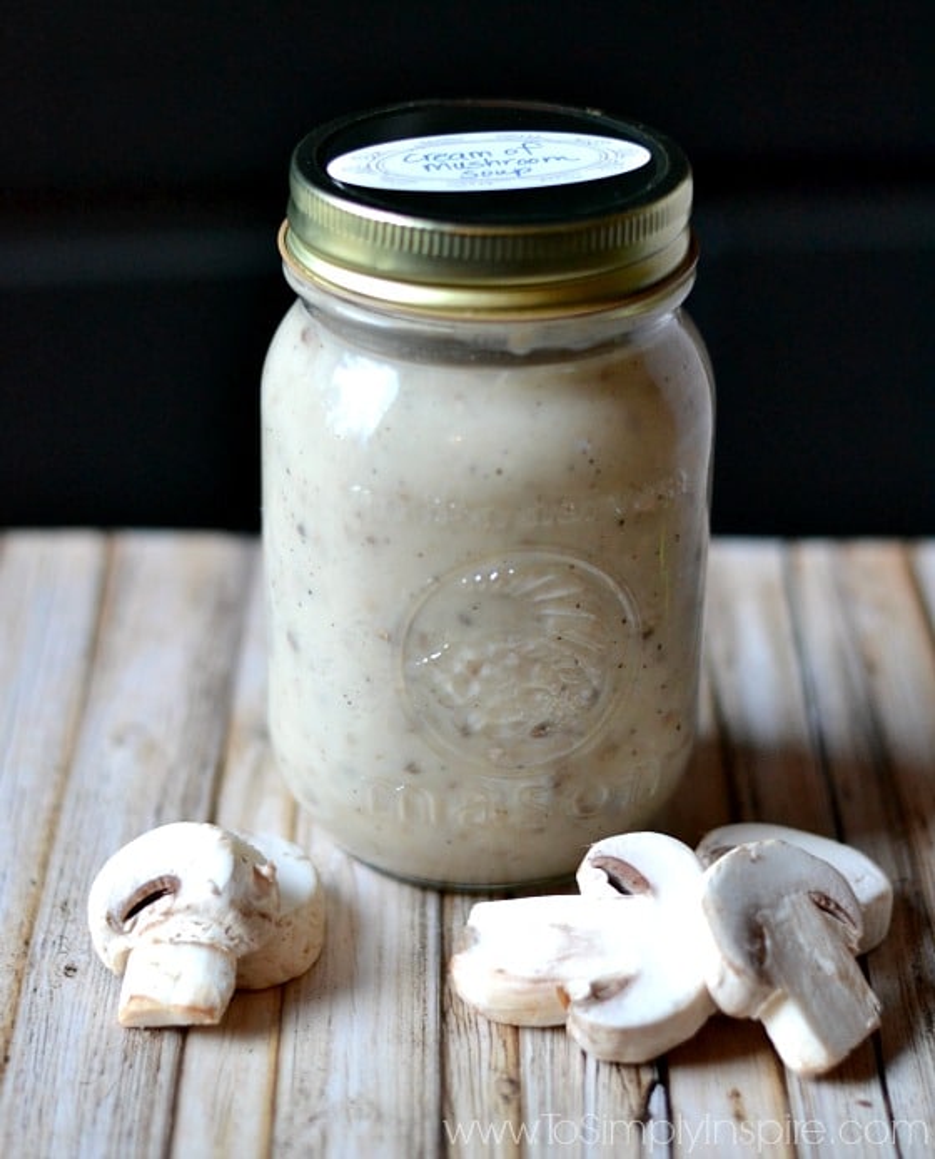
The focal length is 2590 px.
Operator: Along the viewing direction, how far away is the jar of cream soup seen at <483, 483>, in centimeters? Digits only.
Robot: 43.2
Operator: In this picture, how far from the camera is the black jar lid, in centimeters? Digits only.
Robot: 42.8
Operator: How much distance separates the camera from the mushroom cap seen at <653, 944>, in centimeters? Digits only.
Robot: 43.9
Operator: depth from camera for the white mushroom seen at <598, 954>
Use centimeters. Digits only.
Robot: 43.9
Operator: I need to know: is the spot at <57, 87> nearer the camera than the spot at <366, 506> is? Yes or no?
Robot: No.
